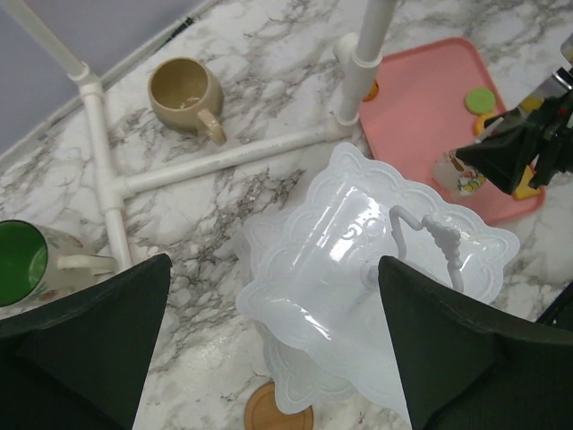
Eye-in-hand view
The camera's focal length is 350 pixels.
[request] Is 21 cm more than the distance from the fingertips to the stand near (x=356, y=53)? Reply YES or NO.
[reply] NO.
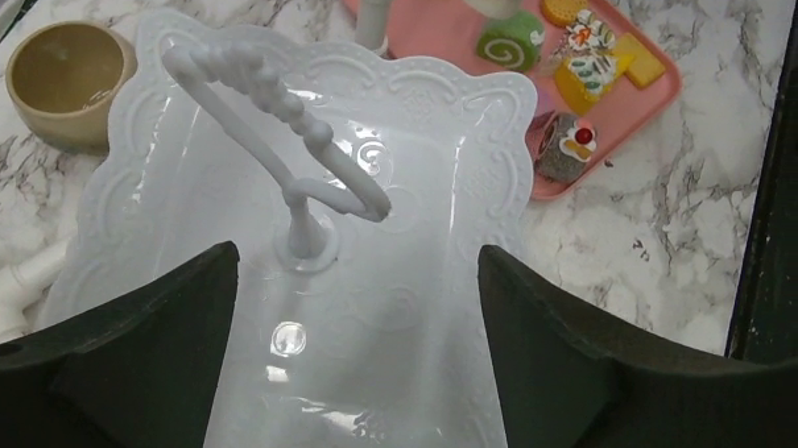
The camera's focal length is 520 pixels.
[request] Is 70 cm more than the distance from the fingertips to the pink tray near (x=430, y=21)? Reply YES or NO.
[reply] YES.
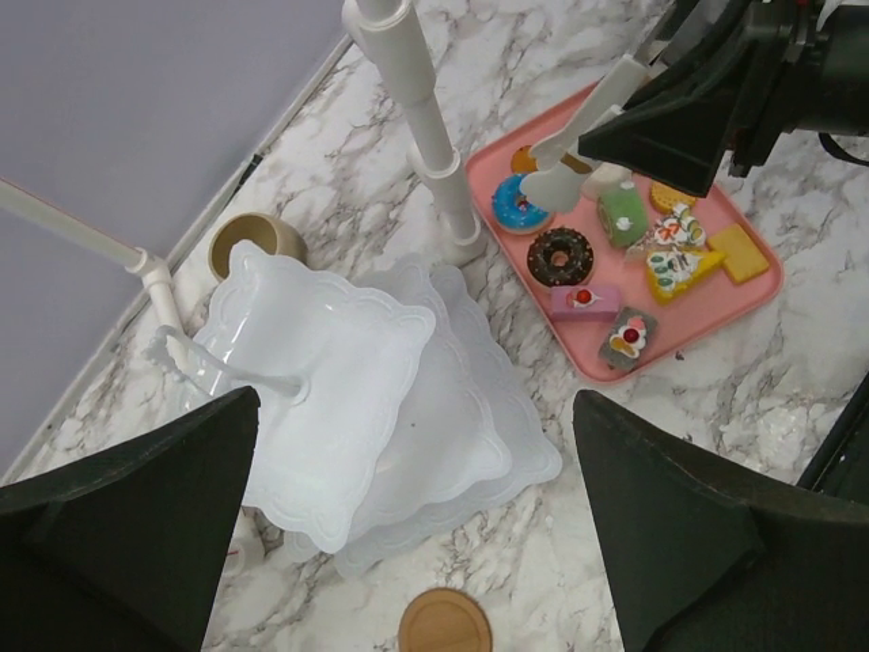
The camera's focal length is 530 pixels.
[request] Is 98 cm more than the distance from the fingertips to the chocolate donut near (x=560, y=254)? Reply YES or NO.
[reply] YES.
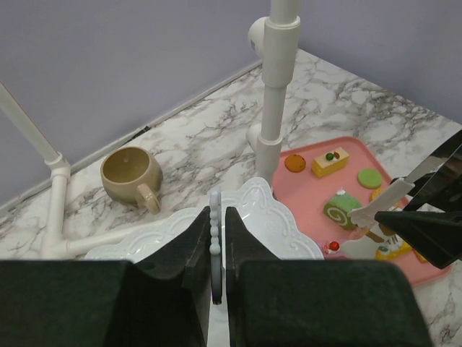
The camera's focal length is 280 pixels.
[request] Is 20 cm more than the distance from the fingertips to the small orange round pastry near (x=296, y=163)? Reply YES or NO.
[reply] NO.
